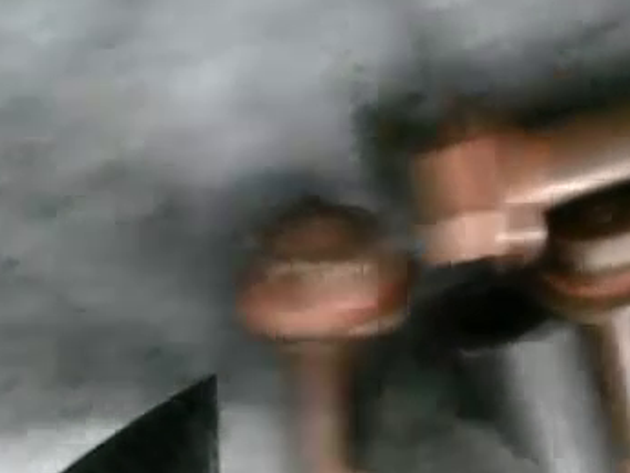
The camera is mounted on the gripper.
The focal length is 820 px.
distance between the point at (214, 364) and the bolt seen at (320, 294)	2 centimetres
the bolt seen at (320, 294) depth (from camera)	10 centimetres
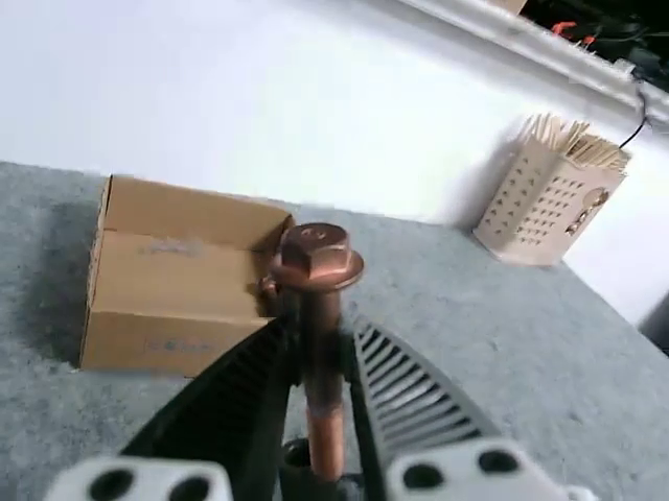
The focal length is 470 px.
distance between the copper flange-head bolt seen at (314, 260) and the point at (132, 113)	39 centimetres
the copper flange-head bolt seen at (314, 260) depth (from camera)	11 centimetres
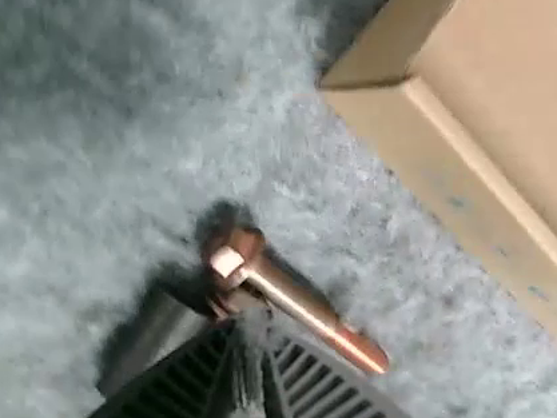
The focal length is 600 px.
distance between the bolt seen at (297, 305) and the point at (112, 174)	7 centimetres
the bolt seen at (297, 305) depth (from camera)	19 centimetres
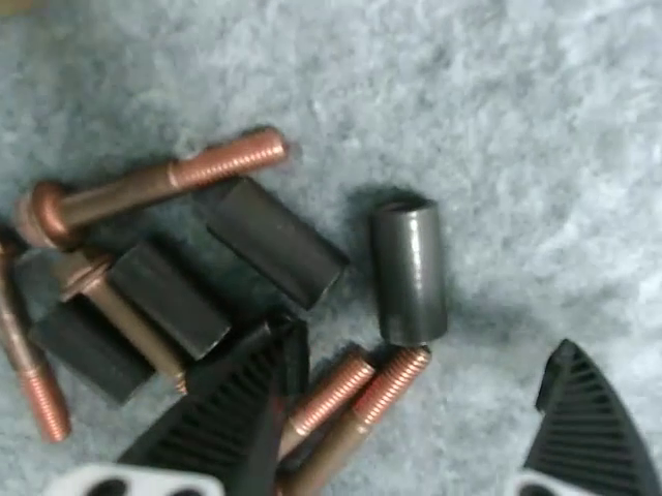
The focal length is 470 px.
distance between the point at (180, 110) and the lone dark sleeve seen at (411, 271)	7 centimetres
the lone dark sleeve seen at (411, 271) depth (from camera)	11 centimetres
